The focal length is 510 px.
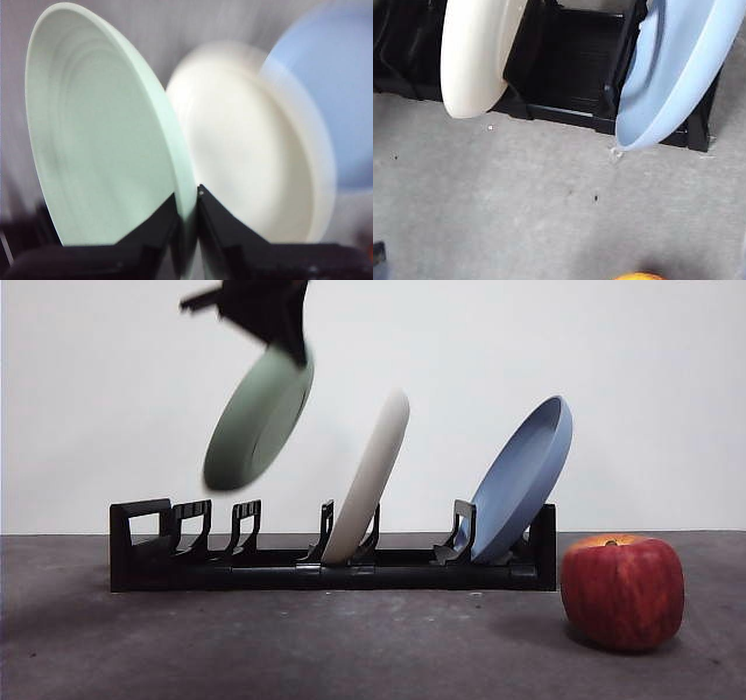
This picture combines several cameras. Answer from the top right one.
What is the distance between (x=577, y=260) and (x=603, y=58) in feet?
0.617

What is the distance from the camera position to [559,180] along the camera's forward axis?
1.489 feet

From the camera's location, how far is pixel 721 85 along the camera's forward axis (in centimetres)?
43.8

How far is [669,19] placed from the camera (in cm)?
43.5

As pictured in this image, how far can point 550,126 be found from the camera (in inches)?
18.81

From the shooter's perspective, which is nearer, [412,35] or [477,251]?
[477,251]

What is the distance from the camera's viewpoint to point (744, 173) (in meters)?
0.405

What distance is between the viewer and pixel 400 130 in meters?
0.528

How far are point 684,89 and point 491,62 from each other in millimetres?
154

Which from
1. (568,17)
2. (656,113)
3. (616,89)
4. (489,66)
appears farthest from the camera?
(568,17)

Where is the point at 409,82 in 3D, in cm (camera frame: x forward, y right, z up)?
(50.8, -14.7, 5.7)

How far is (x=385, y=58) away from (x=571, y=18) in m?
0.177

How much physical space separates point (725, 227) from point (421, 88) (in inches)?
12.33

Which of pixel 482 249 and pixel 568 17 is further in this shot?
pixel 568 17

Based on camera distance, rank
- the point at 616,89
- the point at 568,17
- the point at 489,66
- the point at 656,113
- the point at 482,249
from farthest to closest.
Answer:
the point at 568,17 → the point at 482,249 → the point at 616,89 → the point at 489,66 → the point at 656,113

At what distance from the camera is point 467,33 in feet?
1.090

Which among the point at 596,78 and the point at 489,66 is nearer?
the point at 489,66

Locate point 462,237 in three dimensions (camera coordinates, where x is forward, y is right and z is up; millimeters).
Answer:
(461, -88, -88)

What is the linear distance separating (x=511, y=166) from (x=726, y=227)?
0.196 meters

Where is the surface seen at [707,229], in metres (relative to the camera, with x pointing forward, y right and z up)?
(0.398, 0.117, -0.071)

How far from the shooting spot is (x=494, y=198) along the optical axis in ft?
1.531

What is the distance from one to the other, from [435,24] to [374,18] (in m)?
0.062

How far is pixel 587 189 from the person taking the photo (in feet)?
1.451
